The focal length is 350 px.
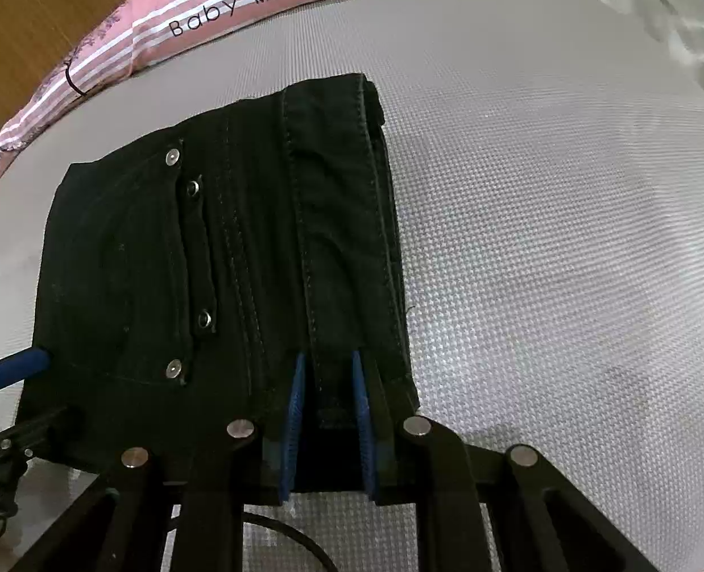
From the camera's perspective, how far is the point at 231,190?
0.466 ft

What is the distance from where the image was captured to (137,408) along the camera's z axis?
136 millimetres

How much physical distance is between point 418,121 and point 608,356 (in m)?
0.17

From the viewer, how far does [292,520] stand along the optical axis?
126 mm

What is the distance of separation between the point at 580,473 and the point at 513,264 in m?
0.10

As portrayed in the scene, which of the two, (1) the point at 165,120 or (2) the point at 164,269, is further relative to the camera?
(1) the point at 165,120

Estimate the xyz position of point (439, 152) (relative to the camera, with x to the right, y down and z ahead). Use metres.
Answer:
(0.053, -0.078, 0.193)

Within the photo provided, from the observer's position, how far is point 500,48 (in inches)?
9.04

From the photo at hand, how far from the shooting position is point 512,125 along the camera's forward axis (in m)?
0.19

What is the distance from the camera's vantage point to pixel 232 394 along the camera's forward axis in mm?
128

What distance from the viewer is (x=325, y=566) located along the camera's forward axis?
114mm

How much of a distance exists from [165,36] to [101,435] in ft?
1.45

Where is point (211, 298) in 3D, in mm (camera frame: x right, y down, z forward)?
(-58, 5, 138)

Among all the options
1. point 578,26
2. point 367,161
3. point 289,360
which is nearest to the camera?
point 289,360

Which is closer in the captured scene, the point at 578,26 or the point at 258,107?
the point at 258,107

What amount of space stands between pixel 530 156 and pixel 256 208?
158mm

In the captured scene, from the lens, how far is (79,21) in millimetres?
363

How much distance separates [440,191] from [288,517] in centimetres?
17.7

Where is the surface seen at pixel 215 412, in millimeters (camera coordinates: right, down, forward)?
(-54, 51, 127)

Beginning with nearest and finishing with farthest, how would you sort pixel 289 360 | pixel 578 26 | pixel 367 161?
1. pixel 289 360
2. pixel 367 161
3. pixel 578 26

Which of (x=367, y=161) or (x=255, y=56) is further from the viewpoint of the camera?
(x=255, y=56)

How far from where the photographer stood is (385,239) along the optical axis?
12.8 cm

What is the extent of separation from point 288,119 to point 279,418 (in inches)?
4.55
